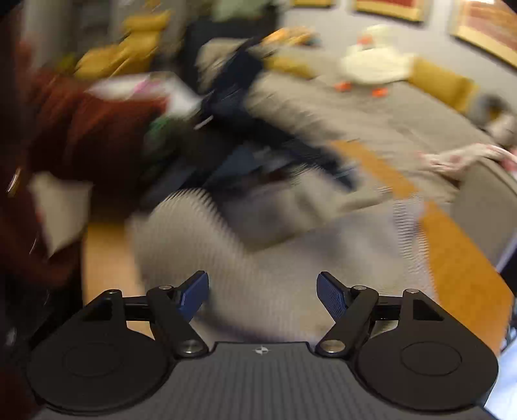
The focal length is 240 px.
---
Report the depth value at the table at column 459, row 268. 28.9 cm
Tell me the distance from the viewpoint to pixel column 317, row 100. 115.7 cm
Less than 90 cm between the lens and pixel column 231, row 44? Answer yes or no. No
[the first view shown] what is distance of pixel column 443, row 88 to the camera 95.9 cm
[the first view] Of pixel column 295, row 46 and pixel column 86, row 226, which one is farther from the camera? Pixel column 295, row 46
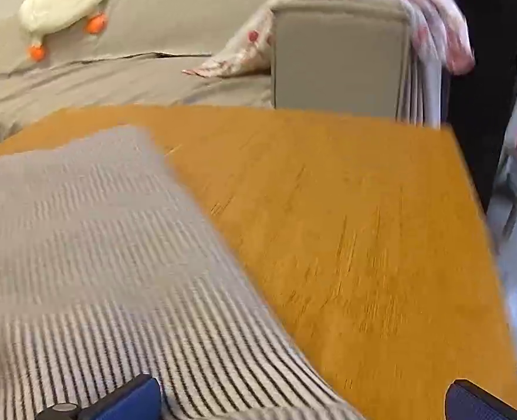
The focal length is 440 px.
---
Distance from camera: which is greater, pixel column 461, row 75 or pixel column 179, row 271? Pixel column 461, row 75
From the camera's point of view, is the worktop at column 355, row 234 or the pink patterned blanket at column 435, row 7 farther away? The pink patterned blanket
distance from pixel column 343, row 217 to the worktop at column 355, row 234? 2.2 cm
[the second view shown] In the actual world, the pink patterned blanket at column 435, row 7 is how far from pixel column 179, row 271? 84.6 cm
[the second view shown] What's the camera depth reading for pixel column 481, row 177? 129.8 cm
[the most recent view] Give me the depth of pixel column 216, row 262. 18.3 cm
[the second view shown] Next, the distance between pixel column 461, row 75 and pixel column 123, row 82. 91.9 cm
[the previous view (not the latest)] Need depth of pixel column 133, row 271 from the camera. 19.6 cm
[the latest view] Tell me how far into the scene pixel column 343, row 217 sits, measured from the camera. 29.0 cm
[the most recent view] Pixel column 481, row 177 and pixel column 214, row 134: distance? 114.7 cm
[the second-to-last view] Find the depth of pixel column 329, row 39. 165.0 cm
